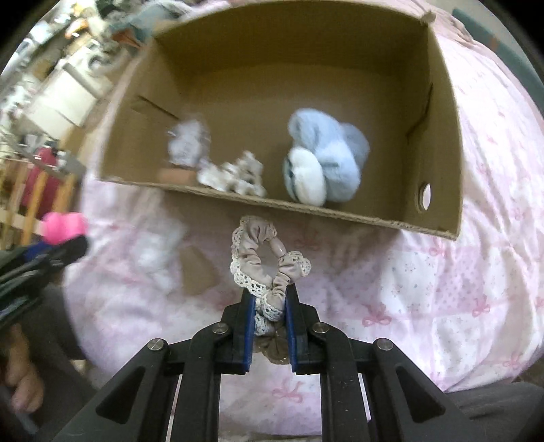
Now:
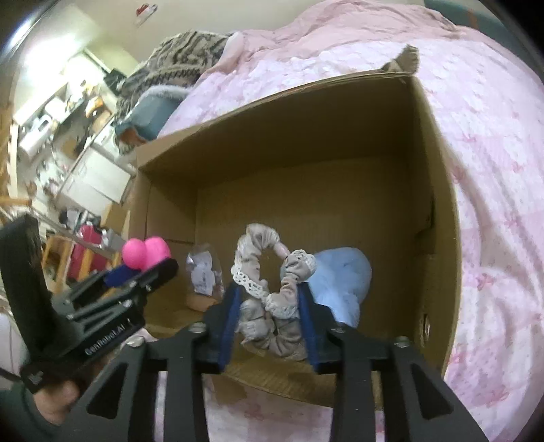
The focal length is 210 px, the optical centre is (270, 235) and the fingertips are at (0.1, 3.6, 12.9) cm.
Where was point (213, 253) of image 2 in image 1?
[203, 122]
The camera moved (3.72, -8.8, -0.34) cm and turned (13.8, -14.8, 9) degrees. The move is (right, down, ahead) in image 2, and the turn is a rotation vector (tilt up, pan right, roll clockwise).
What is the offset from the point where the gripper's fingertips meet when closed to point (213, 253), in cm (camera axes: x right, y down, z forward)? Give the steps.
In image 1: (203, 122)
Lens distortion: too large to triangulate
Estimated depth ≈ 25.7 cm
Right of the camera ≈ -7.2 cm
Down from the camera ≈ 2.2 cm
From the fingertips = (right, down, depth) − fingertips = (-7.2, 2.2, 25.7) − (0.1, 3.6, 12.9) = (-7.3, -1.4, 12.8) cm
If I closed now, would that point be between the fingertips? no
